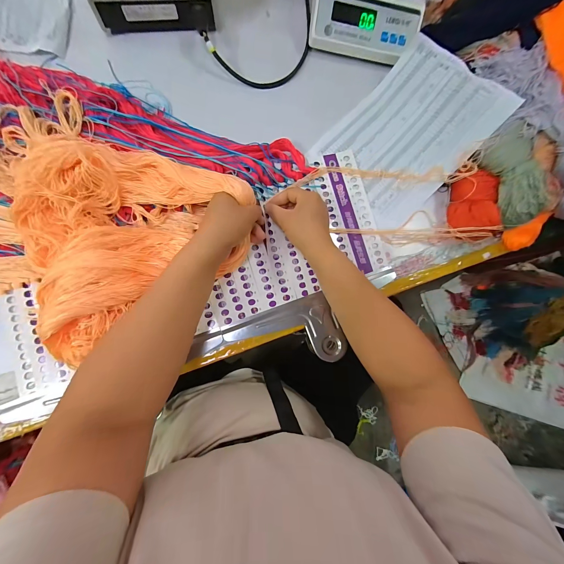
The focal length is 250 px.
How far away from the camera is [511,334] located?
98.8 cm

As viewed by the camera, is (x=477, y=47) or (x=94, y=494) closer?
(x=94, y=494)

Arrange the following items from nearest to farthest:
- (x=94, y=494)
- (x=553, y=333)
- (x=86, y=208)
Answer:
1. (x=94, y=494)
2. (x=86, y=208)
3. (x=553, y=333)

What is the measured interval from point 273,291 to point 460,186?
14.70 inches

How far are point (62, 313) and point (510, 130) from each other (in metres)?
0.682

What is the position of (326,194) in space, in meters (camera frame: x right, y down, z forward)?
(0.075, -0.149, 0.425)

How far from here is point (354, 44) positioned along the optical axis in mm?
439

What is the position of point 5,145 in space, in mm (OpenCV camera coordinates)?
(-385, -191, 347)

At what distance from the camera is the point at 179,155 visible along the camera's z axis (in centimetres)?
38.3

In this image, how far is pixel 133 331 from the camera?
26.3 cm

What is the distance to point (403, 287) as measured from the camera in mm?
423

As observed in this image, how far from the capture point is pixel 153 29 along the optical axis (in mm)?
414

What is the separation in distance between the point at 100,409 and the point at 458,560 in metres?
0.307

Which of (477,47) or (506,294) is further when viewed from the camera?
(506,294)

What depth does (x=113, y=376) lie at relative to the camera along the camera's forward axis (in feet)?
0.808

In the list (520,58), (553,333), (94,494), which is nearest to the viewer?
(94,494)

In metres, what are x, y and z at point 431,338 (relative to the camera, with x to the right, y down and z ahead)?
(0.635, 0.239, 1.059)

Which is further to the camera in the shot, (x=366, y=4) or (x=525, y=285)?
(x=525, y=285)

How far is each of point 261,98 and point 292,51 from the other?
4.14 inches

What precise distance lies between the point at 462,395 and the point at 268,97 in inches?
21.46

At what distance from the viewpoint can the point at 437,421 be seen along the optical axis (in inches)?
10.35

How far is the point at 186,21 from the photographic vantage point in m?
0.408

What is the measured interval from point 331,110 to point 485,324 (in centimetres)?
105.6
